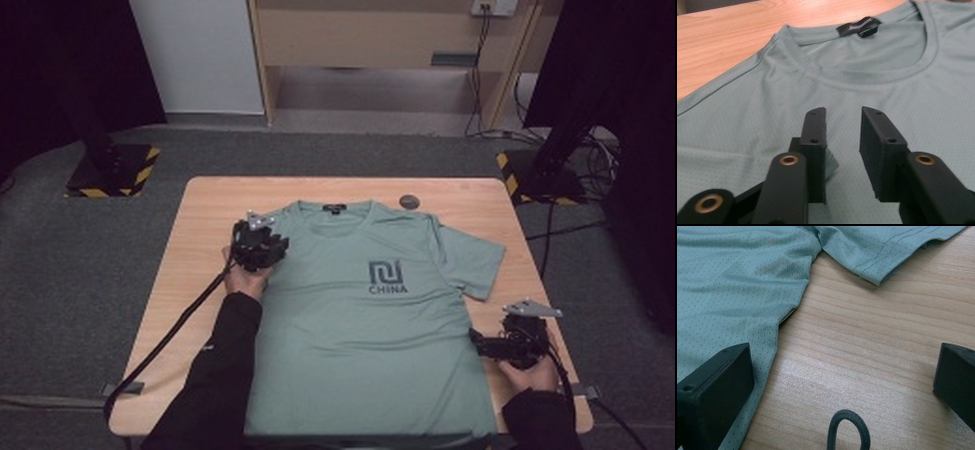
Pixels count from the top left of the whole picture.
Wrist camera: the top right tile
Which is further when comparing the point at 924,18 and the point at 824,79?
the point at 924,18

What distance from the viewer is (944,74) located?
21.6 centimetres

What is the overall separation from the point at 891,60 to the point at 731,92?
15.8 cm

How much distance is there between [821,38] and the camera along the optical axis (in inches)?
9.19

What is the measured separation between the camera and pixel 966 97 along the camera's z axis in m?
0.199

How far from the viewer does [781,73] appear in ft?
0.659

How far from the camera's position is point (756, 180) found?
14.3 centimetres

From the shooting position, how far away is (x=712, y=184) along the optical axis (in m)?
0.141

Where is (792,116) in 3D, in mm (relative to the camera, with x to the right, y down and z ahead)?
(-27, 4, 176)

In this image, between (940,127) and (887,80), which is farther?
(887,80)

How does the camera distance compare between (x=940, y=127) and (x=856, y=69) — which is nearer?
(x=940, y=127)

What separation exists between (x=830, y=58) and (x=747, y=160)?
0.414ft

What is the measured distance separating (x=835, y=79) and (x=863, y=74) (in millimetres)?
27

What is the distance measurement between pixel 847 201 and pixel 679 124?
0.454 ft

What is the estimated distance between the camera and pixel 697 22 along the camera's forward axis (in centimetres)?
24.5

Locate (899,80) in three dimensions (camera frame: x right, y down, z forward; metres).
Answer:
(0.069, -0.029, 0.206)

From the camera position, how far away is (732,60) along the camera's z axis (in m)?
0.212
